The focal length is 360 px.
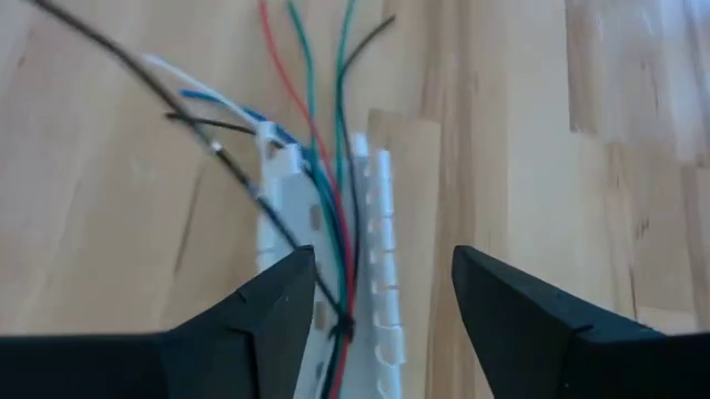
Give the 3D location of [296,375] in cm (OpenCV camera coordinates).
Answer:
(-1.4, 4.1, 8.5)

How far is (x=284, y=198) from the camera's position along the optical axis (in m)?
0.182

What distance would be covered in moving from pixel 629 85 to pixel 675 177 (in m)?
0.073

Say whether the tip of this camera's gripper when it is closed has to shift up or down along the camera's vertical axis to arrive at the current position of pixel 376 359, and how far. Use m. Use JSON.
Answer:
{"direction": "down", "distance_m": 0.058}

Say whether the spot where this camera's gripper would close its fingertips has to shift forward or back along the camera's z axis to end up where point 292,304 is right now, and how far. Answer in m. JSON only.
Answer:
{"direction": "back", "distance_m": 0.031}

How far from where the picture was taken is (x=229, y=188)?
0.583ft

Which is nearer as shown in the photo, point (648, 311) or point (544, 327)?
point (544, 327)

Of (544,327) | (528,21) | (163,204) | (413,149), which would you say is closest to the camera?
(544,327)

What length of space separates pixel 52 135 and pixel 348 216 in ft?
0.472

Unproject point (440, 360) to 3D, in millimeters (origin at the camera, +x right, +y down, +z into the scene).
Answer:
(43, 81, 183)

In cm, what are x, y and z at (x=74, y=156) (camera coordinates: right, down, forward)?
(-13.1, -2.1, 16.5)

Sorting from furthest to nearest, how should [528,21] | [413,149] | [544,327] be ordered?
[528,21] → [413,149] → [544,327]

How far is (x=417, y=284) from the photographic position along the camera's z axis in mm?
189

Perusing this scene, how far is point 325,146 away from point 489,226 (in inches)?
4.10

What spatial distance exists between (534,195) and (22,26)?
11.21 inches

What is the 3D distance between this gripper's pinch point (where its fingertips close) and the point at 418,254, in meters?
0.087

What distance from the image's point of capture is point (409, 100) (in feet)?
0.699

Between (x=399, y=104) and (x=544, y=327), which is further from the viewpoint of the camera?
(x=399, y=104)

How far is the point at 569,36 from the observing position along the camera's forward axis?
257mm

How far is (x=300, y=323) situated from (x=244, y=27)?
17.7 cm

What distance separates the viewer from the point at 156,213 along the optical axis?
16.7 cm

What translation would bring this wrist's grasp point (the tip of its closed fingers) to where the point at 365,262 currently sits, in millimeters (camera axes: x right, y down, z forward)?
(-6, 12, 76)

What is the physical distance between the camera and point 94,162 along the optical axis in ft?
0.545

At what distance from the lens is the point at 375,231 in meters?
0.191

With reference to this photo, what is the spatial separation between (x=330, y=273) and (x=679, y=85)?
302 millimetres

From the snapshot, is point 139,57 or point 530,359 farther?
point 139,57

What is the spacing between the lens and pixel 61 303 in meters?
0.151
